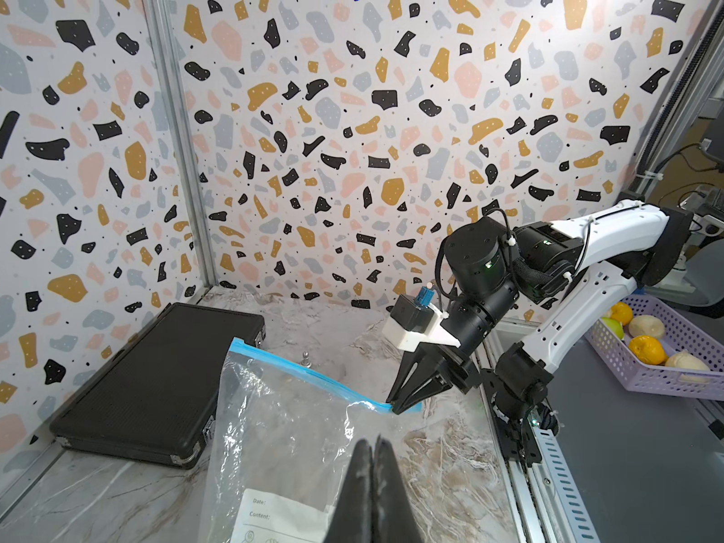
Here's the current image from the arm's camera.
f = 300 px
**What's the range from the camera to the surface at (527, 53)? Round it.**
23 inches

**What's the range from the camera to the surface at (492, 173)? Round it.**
28 inches

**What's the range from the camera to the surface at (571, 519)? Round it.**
18 inches

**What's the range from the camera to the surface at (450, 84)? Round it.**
25 inches

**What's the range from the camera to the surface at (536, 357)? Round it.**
21 inches

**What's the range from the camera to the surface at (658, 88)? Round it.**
23 inches

